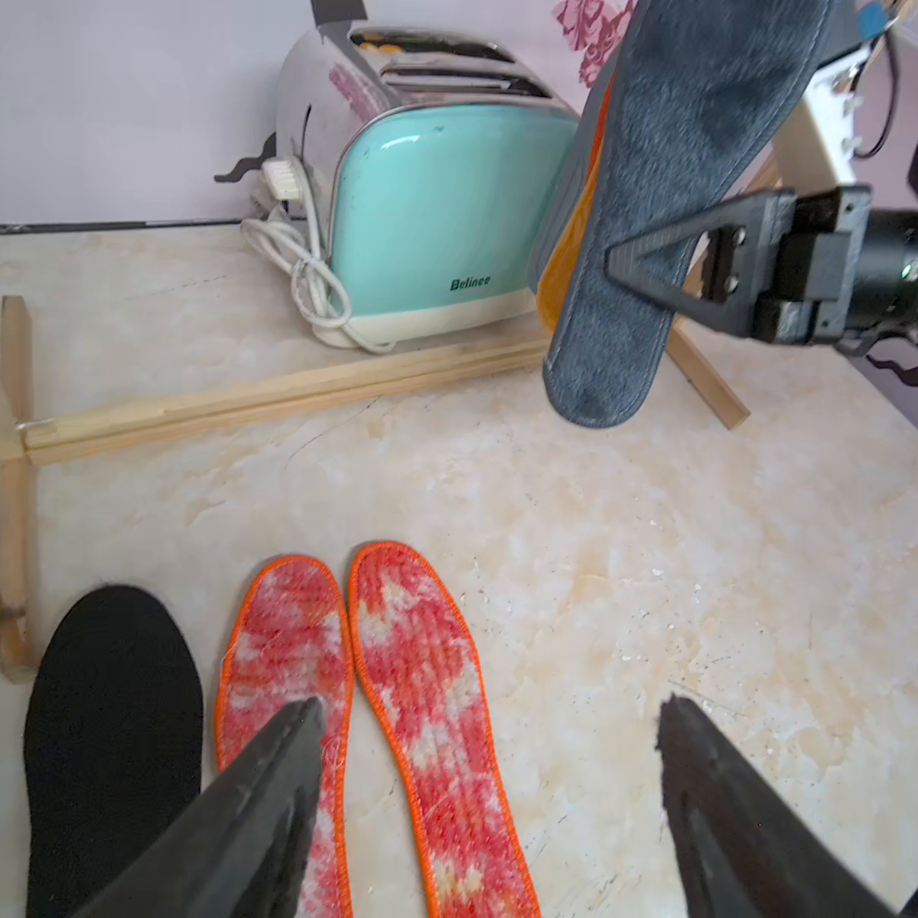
1. How far away does the black insole at [111, 734] sit from the point where this was shot? In inches, please. Answer in a sentence.
Relative to the camera, the black insole at [111, 734] sits at a depth of 10.4in.
2. Test item: indicate whether the black insole at [111, 734] is located left or right of the gripper. Answer in a sentence.
The black insole at [111, 734] lies to the gripper's left.
3. Does the hand have to go higher or lower in its camera image to point at the black insole at [111, 734]? Answer in a sentence.
For the jaws to point directly at the black insole at [111, 734], the camera frame direction is down.
